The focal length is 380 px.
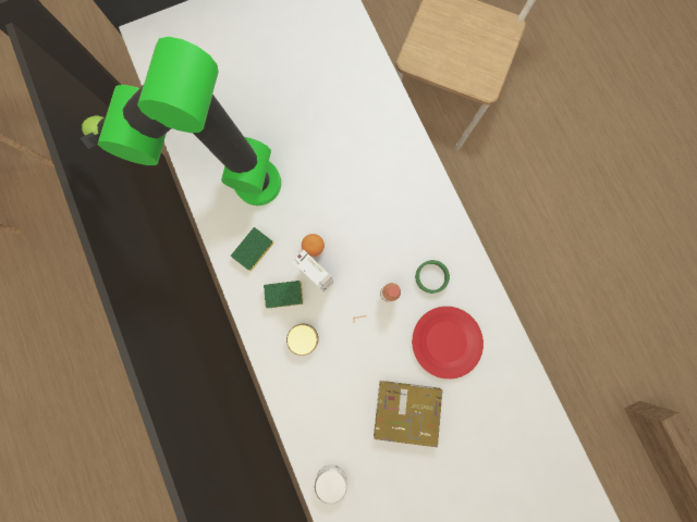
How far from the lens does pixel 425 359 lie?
1.03m

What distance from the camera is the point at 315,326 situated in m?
1.06

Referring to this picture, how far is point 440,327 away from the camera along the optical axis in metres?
1.05

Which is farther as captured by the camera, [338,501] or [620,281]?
[620,281]

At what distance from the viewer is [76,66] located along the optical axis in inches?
61.47

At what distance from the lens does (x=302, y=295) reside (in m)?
1.05

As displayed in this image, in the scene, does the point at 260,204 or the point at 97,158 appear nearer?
the point at 260,204

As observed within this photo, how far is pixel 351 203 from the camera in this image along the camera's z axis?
43.60 inches

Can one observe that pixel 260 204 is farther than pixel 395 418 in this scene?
Yes

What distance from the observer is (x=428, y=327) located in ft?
3.45

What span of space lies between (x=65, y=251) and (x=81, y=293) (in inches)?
8.95

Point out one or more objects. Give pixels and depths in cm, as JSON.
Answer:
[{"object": "sponge", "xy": [283, 294], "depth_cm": 103.4}, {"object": "box", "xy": [407, 413], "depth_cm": 99.5}, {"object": "plate", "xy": [448, 343], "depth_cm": 104.9}, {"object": "can", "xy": [302, 339], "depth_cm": 101.8}]

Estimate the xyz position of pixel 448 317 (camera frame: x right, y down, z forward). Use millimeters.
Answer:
(279, 157, 1054)

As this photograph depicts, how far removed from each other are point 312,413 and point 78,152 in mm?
1022

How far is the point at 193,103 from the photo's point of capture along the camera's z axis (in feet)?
2.03

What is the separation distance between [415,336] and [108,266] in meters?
0.85

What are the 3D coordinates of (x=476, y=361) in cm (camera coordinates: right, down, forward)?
(35.1, 27.6, 103.3)

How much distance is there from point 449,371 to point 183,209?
1.50 metres
